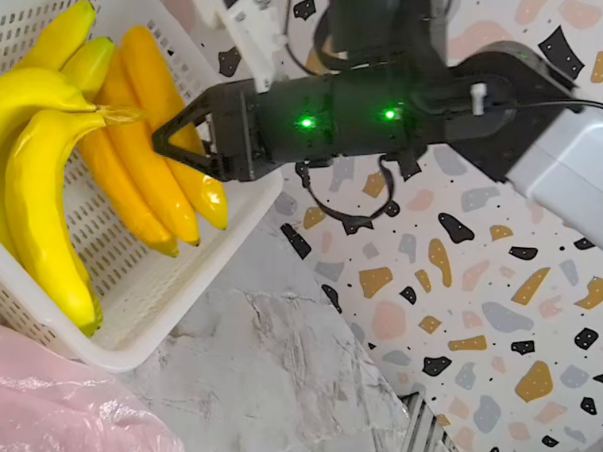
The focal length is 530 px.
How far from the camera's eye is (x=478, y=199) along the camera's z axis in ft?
2.346

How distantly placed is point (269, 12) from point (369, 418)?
0.492 metres

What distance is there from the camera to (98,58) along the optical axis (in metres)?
0.435

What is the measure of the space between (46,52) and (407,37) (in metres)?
0.271

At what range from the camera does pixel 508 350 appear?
0.768 m

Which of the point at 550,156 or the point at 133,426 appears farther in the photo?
the point at 133,426

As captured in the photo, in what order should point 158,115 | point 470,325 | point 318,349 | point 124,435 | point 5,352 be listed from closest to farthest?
point 5,352 → point 124,435 → point 158,115 → point 318,349 → point 470,325

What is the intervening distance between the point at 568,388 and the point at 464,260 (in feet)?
0.726

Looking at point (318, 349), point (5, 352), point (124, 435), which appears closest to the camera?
point (5, 352)

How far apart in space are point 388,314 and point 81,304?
53.6cm

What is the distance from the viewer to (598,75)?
2.092ft

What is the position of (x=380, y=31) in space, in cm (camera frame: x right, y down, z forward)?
(4.7, -11.2, 37.4)

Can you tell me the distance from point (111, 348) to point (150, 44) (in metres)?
0.251

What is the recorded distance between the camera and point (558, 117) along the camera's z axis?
1.147ft

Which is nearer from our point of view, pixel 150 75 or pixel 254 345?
pixel 150 75

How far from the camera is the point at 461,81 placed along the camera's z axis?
0.355 metres

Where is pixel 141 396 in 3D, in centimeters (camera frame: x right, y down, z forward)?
(-14.5, 14.5, 45.1)

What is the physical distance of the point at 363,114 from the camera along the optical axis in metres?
0.388

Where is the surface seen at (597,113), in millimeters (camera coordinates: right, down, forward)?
(166, -56, 348)

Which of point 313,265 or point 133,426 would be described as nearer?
point 133,426

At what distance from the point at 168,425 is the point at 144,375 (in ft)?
0.160

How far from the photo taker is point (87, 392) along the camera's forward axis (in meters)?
0.383

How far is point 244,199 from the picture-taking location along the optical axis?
56.9cm
